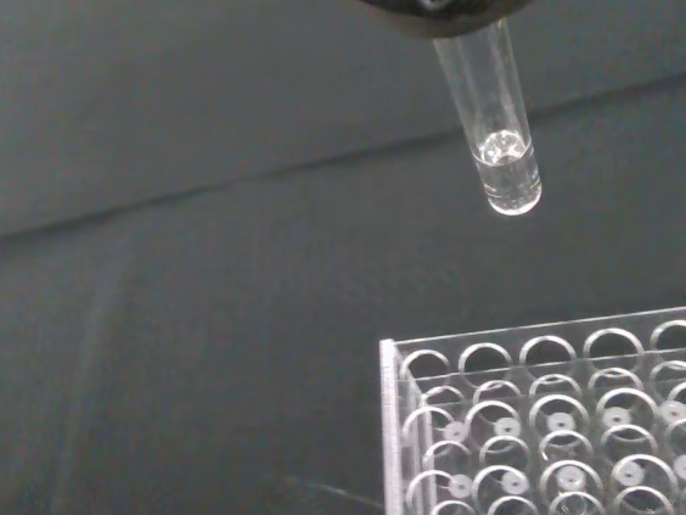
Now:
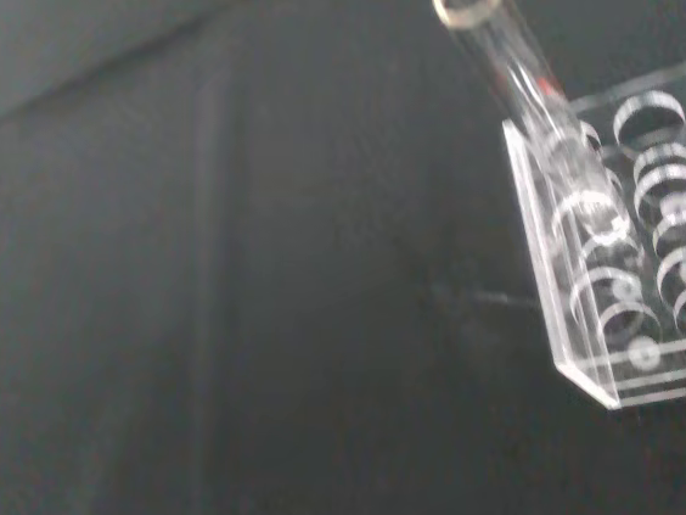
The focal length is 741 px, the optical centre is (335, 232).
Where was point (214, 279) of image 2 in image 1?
[81, 450]
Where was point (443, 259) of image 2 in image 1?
[293, 453]
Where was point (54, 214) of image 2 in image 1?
out of view
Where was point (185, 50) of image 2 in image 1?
[92, 236]
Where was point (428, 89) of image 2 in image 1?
[299, 303]
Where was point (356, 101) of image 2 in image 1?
[238, 304]
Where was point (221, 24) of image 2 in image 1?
[130, 219]
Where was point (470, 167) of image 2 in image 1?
[325, 373]
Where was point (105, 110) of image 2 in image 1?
[4, 277]
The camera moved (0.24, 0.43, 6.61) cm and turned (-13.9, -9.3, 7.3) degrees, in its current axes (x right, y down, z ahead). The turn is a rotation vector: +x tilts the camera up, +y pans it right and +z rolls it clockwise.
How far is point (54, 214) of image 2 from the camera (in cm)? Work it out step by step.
In image 1: out of view, so can't triangulate
Depth: about 47.7 cm
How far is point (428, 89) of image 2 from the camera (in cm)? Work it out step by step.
In image 1: (299, 303)
Lens distortion: small
With the camera's turn undone = (299, 303) rotated by (13.9, 9.3, -7.3) degrees = (418, 118)
Parallax in y = 118 - 89 = 29 px
Pixels from centre = 118 - 232 = -114 px
Depth = (focal length * move down - pixels from centre * move ahead) / parallax = (741 * 0.43 - (-114) * 6.61) / 29 = (318.63 - (-753.54)) / 29 = 1072.17 / 29 = 37.0 cm
